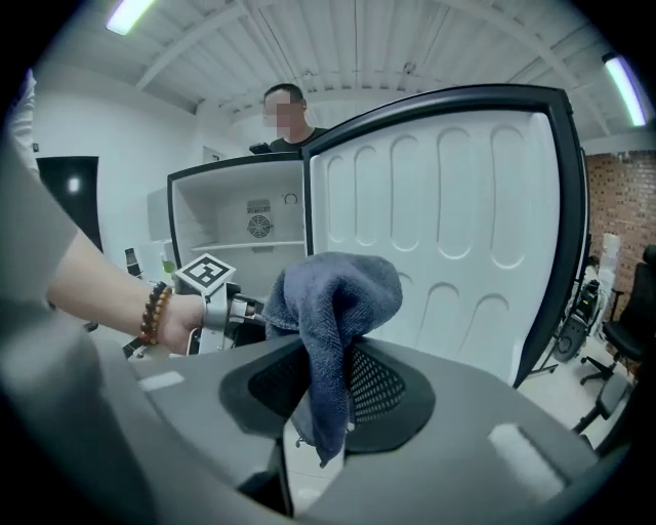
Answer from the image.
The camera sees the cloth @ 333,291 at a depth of 8.8 cm.
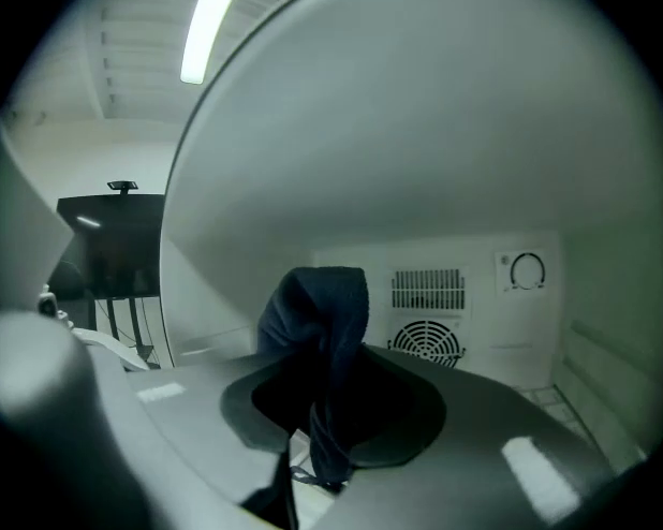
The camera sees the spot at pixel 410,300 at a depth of 18.5 cm.
